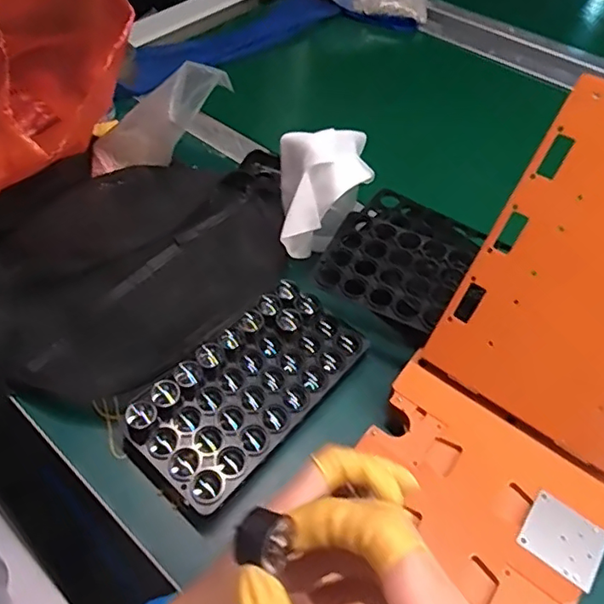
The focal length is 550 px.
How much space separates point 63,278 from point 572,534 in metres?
0.44

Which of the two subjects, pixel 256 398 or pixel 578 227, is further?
pixel 256 398

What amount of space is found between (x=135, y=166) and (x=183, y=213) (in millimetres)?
80

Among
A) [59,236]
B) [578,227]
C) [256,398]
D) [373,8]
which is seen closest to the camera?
[578,227]

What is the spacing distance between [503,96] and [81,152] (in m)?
0.65

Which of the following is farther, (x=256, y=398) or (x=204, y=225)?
(x=204, y=225)

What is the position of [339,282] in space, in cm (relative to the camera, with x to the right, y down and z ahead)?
(3.2, -1.8, 47.9)

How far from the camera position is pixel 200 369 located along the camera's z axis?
0.45 meters

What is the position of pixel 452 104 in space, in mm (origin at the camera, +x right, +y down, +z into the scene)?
(246, -326, 901)

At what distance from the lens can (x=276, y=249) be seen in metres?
0.51

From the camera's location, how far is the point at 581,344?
400 mm

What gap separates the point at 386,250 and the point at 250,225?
0.13 meters

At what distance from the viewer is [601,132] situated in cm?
37.7

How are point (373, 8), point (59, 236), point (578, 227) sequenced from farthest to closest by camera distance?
point (373, 8)
point (59, 236)
point (578, 227)

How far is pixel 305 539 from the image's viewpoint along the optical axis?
21.8cm

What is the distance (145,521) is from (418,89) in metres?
0.78

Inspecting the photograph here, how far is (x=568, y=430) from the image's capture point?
1.335 ft

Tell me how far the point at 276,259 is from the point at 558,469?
10.90 inches

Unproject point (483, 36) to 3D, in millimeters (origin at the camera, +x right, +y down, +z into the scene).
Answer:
(288, -423, 867)

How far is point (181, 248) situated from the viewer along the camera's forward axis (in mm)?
507

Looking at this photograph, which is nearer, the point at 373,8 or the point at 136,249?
the point at 136,249

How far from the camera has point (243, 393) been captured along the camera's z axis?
0.45 meters

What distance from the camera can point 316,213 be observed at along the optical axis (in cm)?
49.5
